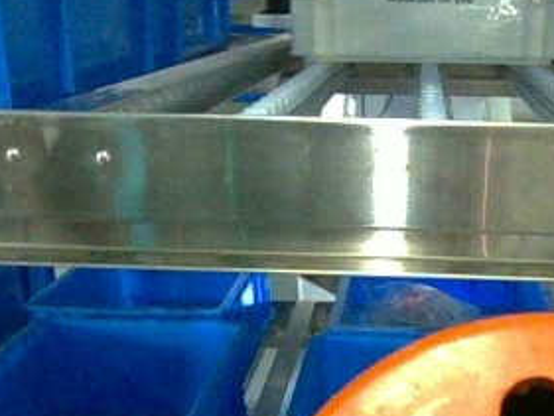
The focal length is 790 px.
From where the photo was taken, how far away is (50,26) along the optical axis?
637 mm

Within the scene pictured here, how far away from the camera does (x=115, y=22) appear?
2.524 feet

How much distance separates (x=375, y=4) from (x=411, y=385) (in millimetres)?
1088

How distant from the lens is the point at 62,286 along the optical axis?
1384mm

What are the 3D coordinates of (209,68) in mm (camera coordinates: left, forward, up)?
(66, 859, 142)

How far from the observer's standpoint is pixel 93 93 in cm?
61.1

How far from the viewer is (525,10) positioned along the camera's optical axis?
1.08m

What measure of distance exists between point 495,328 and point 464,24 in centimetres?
108.0

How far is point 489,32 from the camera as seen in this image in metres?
1.10

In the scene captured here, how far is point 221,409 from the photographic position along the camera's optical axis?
3.406 feet

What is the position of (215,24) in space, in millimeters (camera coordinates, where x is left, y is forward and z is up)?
(92, 1329, 288)

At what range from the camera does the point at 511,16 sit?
1.09 metres

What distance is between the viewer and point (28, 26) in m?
0.61

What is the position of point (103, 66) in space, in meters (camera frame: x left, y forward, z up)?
(0.148, 0.738, 0.121)
